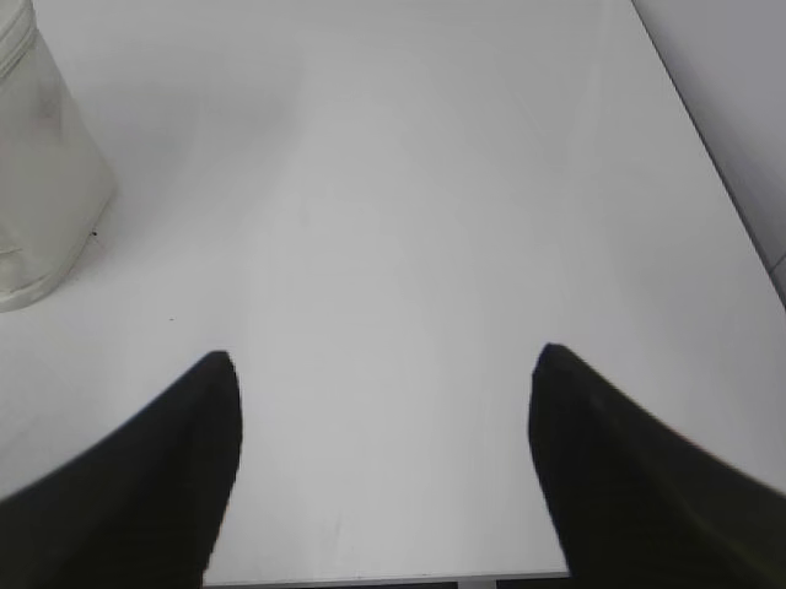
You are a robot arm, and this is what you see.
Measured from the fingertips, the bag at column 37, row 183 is 28.5 centimetres away.
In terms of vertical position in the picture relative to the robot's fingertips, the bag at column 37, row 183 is further up.
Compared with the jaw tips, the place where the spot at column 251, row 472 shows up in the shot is lower.
